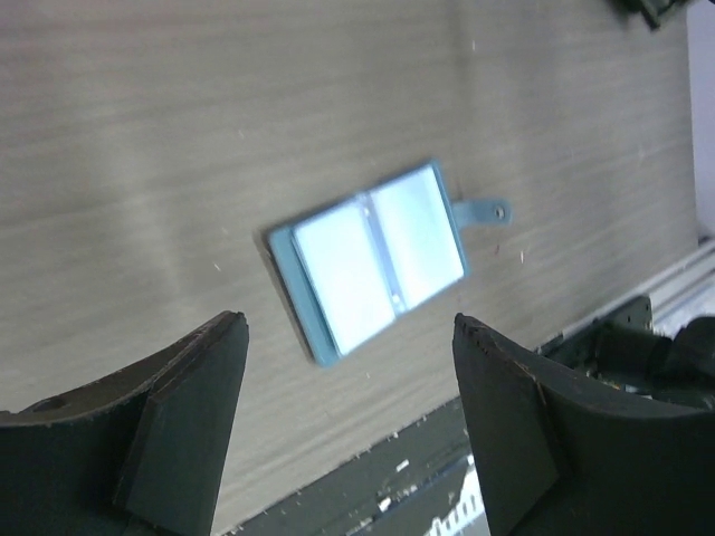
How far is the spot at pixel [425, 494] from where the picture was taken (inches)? Somewhere near 14.9 inches.
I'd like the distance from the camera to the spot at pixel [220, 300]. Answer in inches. I'd say 11.0 inches.
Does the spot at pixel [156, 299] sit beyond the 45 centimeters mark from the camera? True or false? false
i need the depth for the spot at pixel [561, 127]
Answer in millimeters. I'd estimate 431 millimeters.
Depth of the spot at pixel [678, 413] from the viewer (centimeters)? I'd estimate 6.2 centimeters.
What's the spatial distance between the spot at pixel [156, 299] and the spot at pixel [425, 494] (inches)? About 10.9 inches apart.
